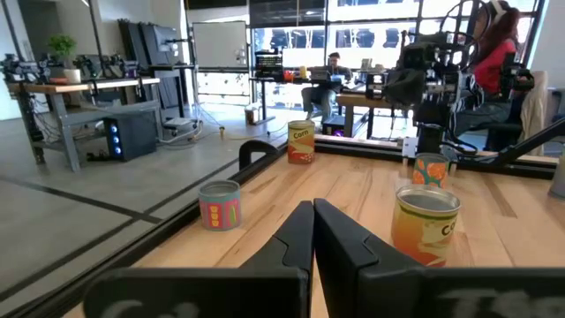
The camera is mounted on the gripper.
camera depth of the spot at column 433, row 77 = 53.3 centimetres
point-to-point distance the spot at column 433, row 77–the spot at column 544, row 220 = 29.9 centimetres
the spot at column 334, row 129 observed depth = 274.4 centimetres
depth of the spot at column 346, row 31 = 388.0 centimetres
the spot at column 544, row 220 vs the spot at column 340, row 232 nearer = the spot at column 340, row 232
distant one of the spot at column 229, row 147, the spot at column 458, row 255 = the spot at column 229, row 147
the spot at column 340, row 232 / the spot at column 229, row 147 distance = 357.6 centimetres
